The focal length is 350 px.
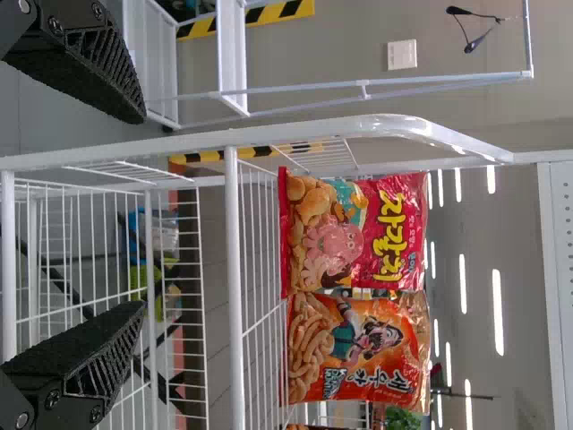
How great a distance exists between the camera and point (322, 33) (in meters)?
1.625

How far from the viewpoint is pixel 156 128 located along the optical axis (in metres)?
1.734

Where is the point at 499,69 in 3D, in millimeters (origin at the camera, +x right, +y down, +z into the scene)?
(863, -575, 1408)

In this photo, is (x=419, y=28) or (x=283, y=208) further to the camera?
(x=419, y=28)

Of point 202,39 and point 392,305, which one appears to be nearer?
point 392,305

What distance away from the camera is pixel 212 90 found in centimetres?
176.5

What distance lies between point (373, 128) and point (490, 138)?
145.9cm

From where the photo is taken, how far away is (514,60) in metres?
1.395

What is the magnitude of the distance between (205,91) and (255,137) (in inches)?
63.37

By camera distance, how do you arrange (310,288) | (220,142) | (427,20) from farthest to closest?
(427,20) → (310,288) → (220,142)

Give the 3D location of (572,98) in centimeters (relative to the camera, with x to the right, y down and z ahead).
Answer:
(109.9, -43.2, 133.5)

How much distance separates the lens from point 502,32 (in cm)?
141.2

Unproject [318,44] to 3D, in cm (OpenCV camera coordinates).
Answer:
(15.1, -77.8, 162.8)

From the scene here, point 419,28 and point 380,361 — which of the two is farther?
point 419,28

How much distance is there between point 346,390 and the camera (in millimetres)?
488

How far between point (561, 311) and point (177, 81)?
183.8 cm

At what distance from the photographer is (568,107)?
1.338 m

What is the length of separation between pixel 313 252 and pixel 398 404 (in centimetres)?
25.0

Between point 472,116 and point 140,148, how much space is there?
1457 millimetres

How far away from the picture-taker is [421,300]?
1.665 feet

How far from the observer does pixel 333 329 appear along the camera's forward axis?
18.55 inches

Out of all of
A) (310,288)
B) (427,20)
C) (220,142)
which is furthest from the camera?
(427,20)

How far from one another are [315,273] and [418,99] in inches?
50.84
